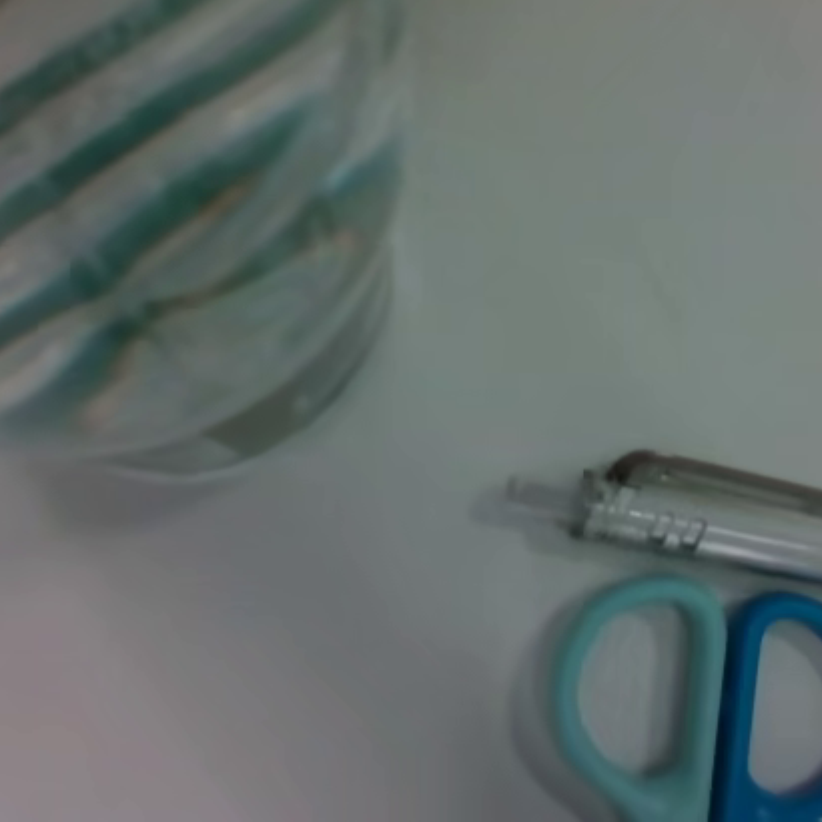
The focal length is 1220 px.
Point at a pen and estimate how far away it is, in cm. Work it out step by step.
Pixel: (652, 502)
Endpoints: (799, 579), (818, 490)
Span in the image = sqrt((818 - 799)^2 + (579 - 490)^2) = 91 px
True span: about 1.4 cm
Depth = focal length * true span / span in the image = 1220 * 1.4 / 91 = 18.8 cm
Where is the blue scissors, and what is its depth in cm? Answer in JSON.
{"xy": [710, 782], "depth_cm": 19.0}
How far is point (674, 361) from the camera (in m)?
0.202
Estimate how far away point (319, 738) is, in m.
0.189
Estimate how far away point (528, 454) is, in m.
0.198
